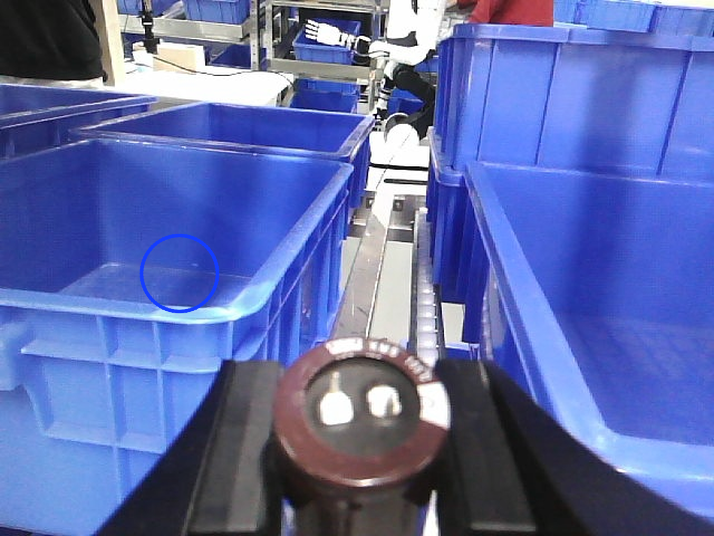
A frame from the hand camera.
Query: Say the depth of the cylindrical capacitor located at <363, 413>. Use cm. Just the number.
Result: 8.4
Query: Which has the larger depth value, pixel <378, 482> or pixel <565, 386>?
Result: pixel <565, 386>
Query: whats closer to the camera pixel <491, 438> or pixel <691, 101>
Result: pixel <491, 438>
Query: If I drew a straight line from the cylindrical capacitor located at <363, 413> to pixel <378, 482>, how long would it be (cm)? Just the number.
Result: 1.2
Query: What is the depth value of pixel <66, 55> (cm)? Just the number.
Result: 143.8
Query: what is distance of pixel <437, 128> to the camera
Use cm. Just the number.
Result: 85.7
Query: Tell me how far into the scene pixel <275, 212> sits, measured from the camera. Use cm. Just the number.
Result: 64.4
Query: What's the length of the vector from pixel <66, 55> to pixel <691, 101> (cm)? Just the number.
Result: 143.8
